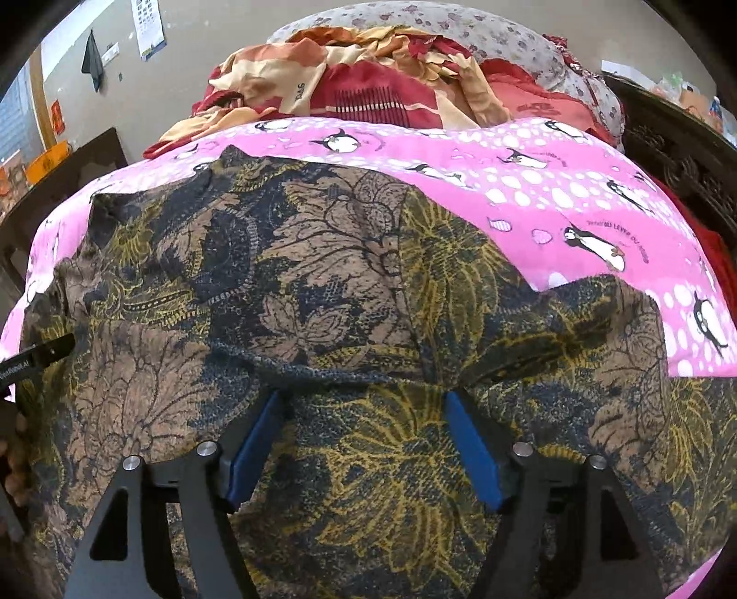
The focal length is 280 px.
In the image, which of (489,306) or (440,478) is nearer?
(440,478)

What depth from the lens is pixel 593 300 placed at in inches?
3.76

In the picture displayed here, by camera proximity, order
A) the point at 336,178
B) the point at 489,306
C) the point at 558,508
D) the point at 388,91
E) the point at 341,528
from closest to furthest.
the point at 558,508 < the point at 341,528 < the point at 489,306 < the point at 336,178 < the point at 388,91

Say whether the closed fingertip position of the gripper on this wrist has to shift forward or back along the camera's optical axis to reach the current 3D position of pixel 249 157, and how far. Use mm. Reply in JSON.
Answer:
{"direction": "forward", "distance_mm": 33}

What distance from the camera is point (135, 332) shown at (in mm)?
128

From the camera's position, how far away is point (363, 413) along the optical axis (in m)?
0.100

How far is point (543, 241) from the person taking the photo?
5.48 inches

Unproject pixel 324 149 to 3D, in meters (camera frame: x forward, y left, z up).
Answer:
(0.234, 0.038, 0.159)

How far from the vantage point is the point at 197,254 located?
0.132 metres

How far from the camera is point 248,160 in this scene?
16.0 centimetres

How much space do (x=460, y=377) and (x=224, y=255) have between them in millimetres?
125

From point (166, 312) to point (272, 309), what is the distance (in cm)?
7.0

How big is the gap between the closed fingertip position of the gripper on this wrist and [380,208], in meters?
0.089

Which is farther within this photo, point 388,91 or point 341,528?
point 388,91

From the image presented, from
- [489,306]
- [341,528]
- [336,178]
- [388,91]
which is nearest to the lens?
[341,528]

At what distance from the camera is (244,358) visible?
112 millimetres

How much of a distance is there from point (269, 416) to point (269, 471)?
2.4cm

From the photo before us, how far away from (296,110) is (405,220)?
0.519m

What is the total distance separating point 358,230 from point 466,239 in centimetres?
5.1

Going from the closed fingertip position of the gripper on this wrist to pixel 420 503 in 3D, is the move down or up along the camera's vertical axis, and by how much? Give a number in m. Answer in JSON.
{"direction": "down", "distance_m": 0.029}

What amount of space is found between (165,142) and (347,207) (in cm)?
41.9

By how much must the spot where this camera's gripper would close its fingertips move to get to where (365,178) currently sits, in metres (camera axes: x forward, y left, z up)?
(0.011, 0.001, 0.112)

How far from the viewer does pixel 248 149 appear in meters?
0.242

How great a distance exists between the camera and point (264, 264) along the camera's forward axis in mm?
125

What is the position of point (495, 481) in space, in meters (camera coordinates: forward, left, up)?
(0.061, -0.035, -0.044)

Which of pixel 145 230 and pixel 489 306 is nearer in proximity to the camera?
pixel 489 306

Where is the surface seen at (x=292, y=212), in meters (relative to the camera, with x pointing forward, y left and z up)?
(0.134, 0.037, 0.053)
